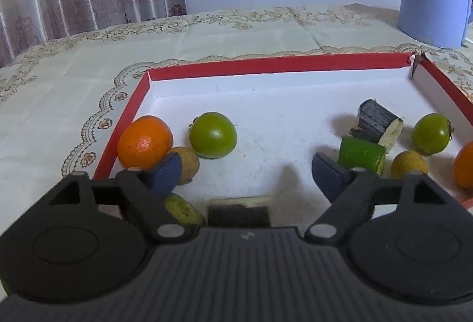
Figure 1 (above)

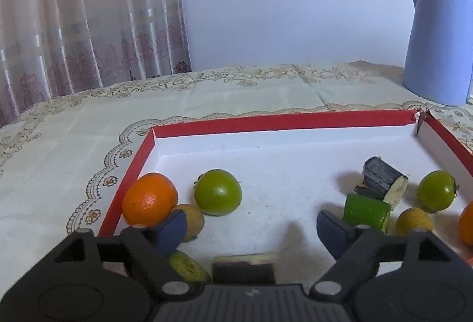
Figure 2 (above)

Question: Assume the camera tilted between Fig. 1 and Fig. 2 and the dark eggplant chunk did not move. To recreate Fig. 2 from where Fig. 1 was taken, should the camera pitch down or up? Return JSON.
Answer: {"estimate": "up"}

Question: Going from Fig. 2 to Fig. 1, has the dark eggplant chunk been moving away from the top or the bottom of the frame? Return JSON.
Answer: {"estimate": "the bottom"}

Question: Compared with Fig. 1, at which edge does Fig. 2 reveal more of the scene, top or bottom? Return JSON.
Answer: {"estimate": "top"}

